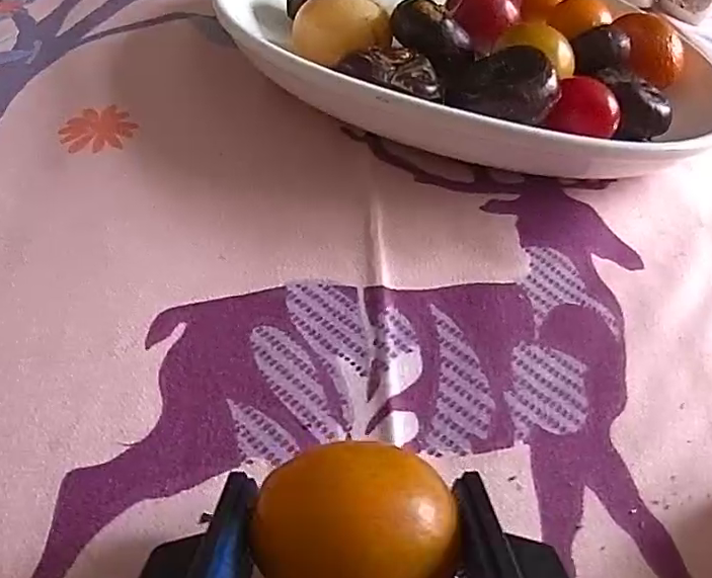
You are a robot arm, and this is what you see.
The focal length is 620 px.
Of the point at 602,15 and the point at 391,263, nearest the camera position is the point at 391,263.
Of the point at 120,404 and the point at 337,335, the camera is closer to the point at 120,404.
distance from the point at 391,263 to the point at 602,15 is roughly 21.6 centimeters
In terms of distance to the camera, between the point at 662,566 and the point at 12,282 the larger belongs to the point at 12,282.
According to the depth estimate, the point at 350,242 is 19.7 centimeters from the camera.
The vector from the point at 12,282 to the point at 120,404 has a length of 6.0 centimeters.
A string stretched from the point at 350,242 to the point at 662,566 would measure 13.2 centimeters.
